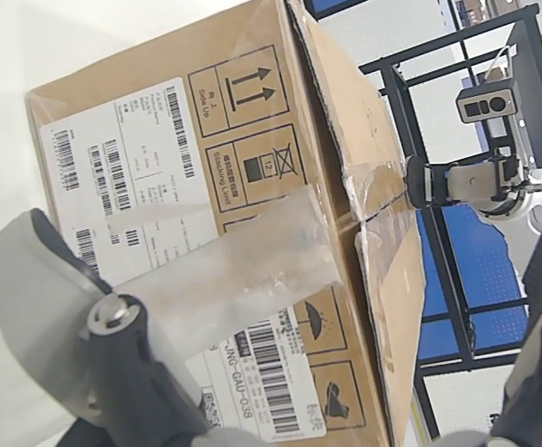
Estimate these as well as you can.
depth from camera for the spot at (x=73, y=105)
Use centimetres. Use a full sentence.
Looking through the camera, the spot at (x=73, y=105) is about 23.8 centimetres away.
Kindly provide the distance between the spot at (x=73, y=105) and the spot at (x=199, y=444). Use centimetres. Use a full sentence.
The segment joining the spot at (x=73, y=105) and the spot at (x=199, y=444) has a length of 21.9 centimetres.
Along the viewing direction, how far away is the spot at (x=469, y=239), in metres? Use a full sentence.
The spot at (x=469, y=239) has a depth from the camera of 2.887 metres.
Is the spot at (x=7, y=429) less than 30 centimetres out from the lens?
yep
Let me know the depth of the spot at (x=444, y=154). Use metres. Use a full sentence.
The spot at (x=444, y=154) has a depth from the camera of 2.892 metres.
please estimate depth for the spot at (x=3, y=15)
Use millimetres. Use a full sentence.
The spot at (x=3, y=15) lies at roughly 246 millimetres from the camera.
